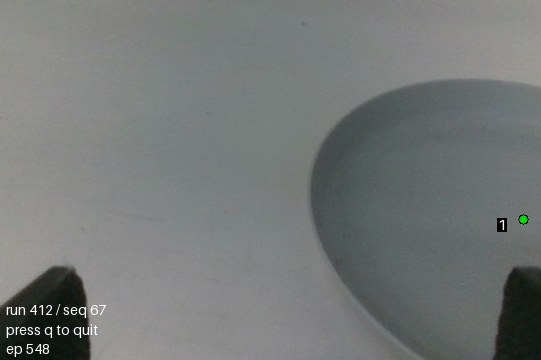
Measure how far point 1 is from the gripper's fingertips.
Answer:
21.5 centimeters
